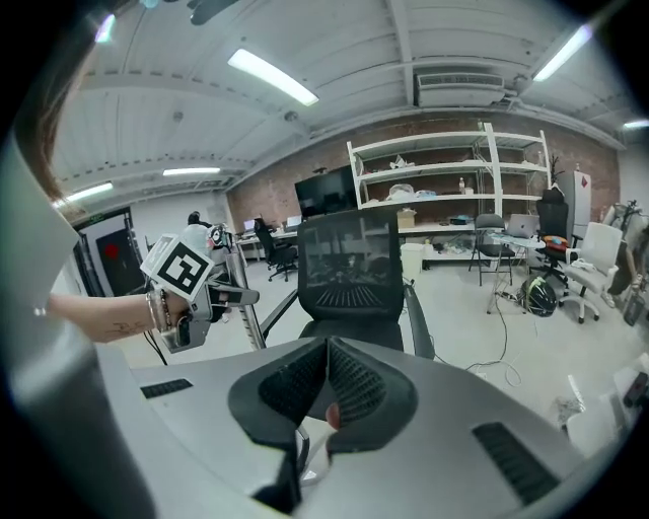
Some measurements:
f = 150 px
In this image, the depth of the spot at (374, 205) is roughly 2.30 m.
In the depth comparison of the spot at (283, 222) and the spot at (316, 157), the closer one is the spot at (316, 157).
The distance between the lens and the spot at (431, 322) is 1.18 m.
The spot at (271, 256) sits 2.81 m from the camera.
The depth of the spot at (450, 307) is 1.28 m.
